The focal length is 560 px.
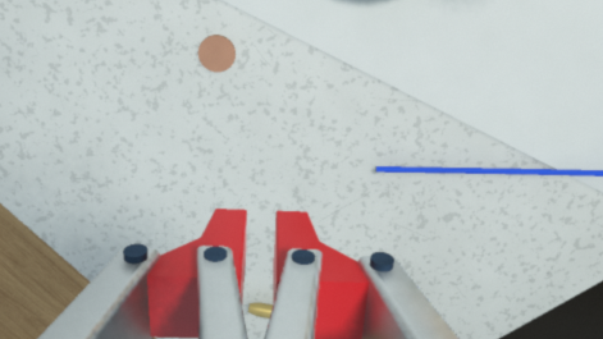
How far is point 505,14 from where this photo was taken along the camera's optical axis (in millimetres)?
335

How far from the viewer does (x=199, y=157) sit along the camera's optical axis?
1.217 ft

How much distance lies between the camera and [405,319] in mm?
94

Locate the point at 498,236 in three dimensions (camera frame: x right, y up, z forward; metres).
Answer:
(0.139, -0.047, 0.403)

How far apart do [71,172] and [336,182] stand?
18.0cm

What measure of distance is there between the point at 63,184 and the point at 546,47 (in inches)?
12.77

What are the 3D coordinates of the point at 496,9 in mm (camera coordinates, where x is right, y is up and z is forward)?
(115, 95, 333)

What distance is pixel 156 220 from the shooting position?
39.0 centimetres

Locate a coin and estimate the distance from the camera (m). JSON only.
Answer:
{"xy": [217, 53], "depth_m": 0.339}

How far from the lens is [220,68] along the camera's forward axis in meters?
0.343

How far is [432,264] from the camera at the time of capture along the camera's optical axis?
1.351 ft

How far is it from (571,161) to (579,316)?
0.552 m

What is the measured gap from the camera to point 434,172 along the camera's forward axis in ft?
1.225

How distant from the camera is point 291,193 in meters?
0.384
